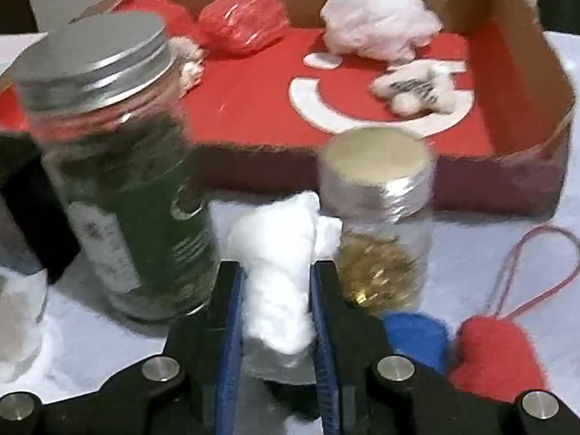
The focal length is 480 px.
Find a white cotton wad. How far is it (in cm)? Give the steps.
Pixel: (275, 242)
Opposite edges: (258, 377), (290, 198)
Size in pixels = √((290 − 258)² + (377 − 198)²) = 182 px
Physical size ≈ 4.8 cm
Distance from the camera = focal length × physical size / size in pixels = 480 × 4.8 / 182 = 12.7 cm
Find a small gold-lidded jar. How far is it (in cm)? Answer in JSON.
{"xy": [377, 173], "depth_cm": 15.2}
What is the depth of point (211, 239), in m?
0.195
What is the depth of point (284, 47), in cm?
42.9
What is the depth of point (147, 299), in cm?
18.1
